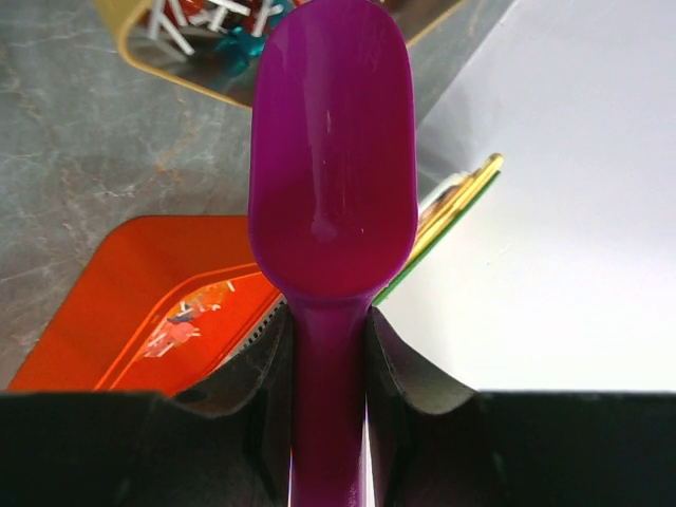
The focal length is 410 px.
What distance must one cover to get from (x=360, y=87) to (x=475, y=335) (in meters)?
0.567

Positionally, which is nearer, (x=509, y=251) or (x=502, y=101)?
(x=502, y=101)

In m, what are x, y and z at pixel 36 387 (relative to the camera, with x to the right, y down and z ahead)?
(-0.198, 0.088, 0.270)

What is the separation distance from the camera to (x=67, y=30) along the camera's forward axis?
0.140m

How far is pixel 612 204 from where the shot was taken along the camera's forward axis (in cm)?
48.8

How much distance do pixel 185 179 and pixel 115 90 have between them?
86mm

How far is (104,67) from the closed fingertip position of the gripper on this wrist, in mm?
130

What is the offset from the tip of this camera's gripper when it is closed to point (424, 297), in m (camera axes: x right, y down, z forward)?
(0.138, 0.046, 0.491)

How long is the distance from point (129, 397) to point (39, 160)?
0.180 metres

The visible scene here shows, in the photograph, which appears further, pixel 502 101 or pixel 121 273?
pixel 502 101

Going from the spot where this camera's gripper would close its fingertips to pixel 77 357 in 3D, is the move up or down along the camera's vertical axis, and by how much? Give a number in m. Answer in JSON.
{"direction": "down", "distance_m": 0.043}

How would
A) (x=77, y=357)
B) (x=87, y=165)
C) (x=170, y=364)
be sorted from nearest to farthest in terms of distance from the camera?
(x=87, y=165) → (x=77, y=357) → (x=170, y=364)

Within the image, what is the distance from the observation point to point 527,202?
53.2 cm

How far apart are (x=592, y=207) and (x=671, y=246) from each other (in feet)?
0.306

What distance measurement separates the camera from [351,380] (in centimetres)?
12.2

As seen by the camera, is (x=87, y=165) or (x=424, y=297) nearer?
(x=87, y=165)

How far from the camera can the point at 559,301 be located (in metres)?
0.547

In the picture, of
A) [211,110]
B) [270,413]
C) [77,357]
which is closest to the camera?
[270,413]

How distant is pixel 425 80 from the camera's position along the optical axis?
0.441m

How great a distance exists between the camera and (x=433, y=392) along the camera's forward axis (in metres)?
0.073

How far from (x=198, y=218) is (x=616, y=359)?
54.6 centimetres

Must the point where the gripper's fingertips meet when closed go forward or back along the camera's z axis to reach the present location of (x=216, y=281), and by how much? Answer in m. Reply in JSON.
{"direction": "forward", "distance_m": 0.102}

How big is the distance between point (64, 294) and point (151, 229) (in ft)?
0.219

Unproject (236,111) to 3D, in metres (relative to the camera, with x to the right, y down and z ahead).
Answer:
(-0.059, -0.084, 0.242)

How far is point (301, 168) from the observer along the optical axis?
4.57 inches

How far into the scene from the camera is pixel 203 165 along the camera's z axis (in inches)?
10.19

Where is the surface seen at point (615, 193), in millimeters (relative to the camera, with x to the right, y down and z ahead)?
(330, -72, 484)
